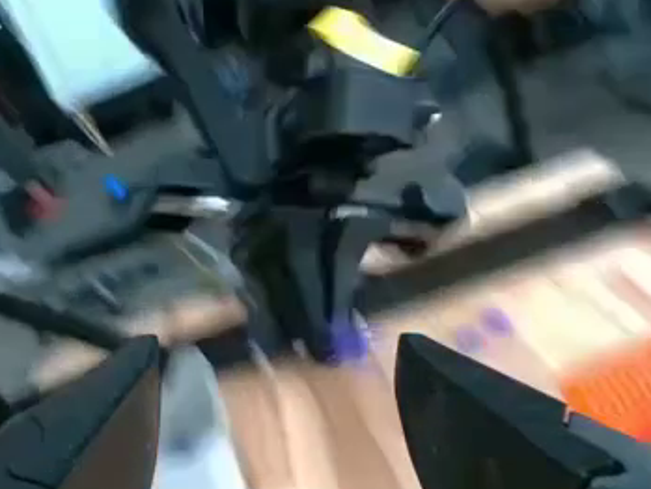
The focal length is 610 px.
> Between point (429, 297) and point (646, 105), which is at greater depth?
Of the two, point (429, 297) and point (646, 105), the farther is point (646, 105).
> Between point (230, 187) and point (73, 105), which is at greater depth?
Of the two, point (230, 187) and point (73, 105), the farther is point (73, 105).
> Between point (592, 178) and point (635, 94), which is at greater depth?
Of the two, point (592, 178) and point (635, 94), the farther is point (635, 94).
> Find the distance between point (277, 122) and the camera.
The distance from the camera to point (277, 122) is 13 inches.
